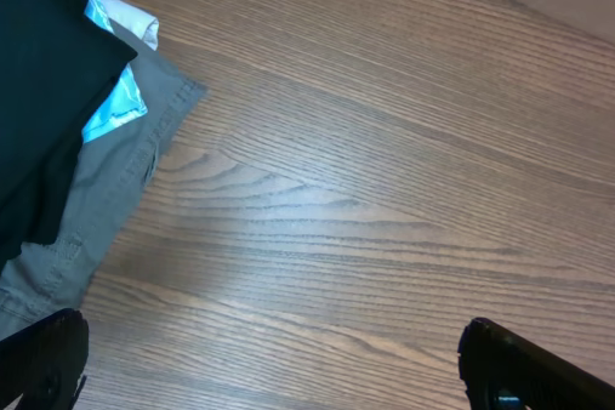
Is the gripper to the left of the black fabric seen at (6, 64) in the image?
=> no
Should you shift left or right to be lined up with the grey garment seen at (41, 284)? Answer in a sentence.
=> Measured against the claw, the grey garment seen at (41, 284) lies left.
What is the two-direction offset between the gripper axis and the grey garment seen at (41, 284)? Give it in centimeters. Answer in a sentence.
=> The in-plane displacement from the gripper axis to the grey garment seen at (41, 284) amounts to 15.9 centimeters to the left and 10.0 centimeters down.
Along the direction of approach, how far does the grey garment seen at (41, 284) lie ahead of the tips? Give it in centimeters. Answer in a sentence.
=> To be level with the grey garment seen at (41, 284), the gripper must still advance 13.9 centimeters.
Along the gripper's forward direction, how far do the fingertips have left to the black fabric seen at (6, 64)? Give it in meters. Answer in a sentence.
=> Looking down the gripper's axis, the fingertips are behind the black fabric seen at (6, 64) by 0.149 meters.
